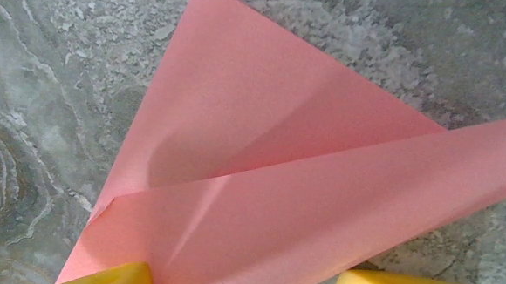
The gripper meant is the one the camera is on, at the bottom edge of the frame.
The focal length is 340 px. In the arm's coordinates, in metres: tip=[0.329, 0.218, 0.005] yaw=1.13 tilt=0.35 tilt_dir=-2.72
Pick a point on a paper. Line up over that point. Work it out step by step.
Paper: at (269, 170)
Going straight down, the gripper lands at: (255, 277)
Gap right in the picture ≈ 0.005 m
Gap up in the picture ≈ 0.032 m
Picture right, in the arm's axes = (cos(yaw), sin(yaw)) = (cos(1.13), sin(1.13)) = (0.427, 0.904)
Picture up, in the arm's axes = (-sin(yaw), cos(yaw)) = (-0.904, 0.427)
Move = gap right * picture right + gap up * picture up = 0.005 * (0.427, 0.904) + 0.032 * (-0.904, 0.427) = (-0.027, 0.018) m
Target = tip + move = (0.329, 0.218) + (-0.027, 0.018) = (0.302, 0.236) m
Distance to move = sqrt((-0.027)^2 + 0.018^2) = 0.032 m
Lined up to begin with (within 0.02 m)? 0.032 >= 0.02, so no
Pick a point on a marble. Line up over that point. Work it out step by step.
Marble: at (74, 16)
Going straight down, the gripper lands at: (255, 277)
Gap right in the picture ≈ -0.049 m
Gap up in the picture ≈ 0.071 m
Picture right, in the arm's axes = (cos(yaw), sin(yaw)) = (cos(1.13), sin(1.13)) = (0.427, 0.904)
Picture up, in the arm's axes = (-sin(yaw), cos(yaw)) = (-0.904, 0.427)
Move = gap right * picture right + gap up * picture up = -0.049 * (0.427, 0.904) + 0.071 * (-0.904, 0.427) = (-0.085, -0.014) m
Target = tip + move = (0.329, 0.218) + (-0.085, -0.014) = (0.244, 0.204) m
Distance to move = sqrt((-0.085)^2 + (-0.014)^2) = 0.086 m
Lined up to begin with (within 0.02 m)? 0.086 >= 0.02, so no
